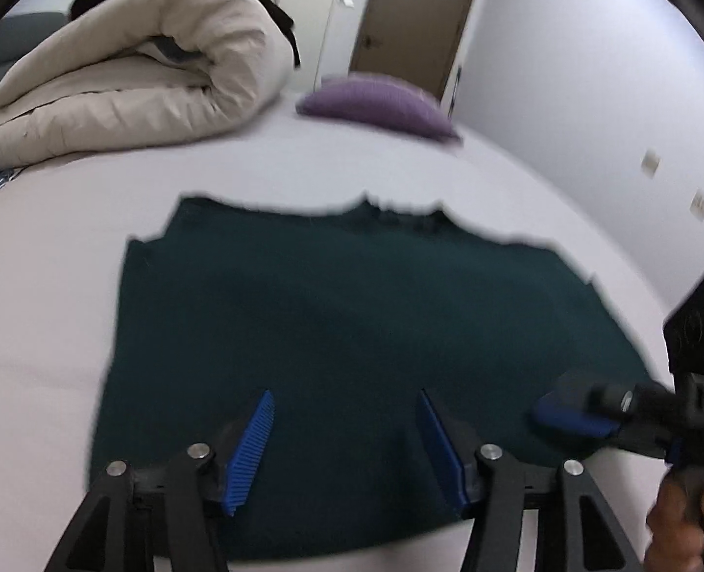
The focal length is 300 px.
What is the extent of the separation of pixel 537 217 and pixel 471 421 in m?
0.520

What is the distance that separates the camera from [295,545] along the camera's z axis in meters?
0.090

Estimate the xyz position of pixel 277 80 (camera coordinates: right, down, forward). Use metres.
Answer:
(-0.163, -0.473, 0.552)

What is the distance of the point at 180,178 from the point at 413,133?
1.995 feet

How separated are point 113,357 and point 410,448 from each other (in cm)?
17.3

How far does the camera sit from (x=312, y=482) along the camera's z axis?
4.53 inches

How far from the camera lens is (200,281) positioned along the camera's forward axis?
18.8 cm

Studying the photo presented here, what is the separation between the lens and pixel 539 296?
26.9cm

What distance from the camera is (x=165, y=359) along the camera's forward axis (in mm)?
139

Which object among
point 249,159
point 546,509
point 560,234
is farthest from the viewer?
point 560,234

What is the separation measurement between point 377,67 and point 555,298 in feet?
9.401

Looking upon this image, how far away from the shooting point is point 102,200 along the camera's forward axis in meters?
0.270

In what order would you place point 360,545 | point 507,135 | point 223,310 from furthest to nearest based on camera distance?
point 507,135, point 223,310, point 360,545

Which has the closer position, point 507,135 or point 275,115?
point 275,115

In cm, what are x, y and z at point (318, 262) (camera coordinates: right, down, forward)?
(-2.6, -1.8, 23.1)

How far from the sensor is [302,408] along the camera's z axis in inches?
5.56

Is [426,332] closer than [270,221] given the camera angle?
Yes

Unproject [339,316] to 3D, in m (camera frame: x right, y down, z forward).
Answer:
(-0.008, 0.020, 0.193)

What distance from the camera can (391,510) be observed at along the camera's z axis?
0.362 ft

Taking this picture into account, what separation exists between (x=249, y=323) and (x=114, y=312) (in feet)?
0.361

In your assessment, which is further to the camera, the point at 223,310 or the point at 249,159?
the point at 249,159

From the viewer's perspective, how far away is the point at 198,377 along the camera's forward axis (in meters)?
0.138

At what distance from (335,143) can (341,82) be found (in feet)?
1.119
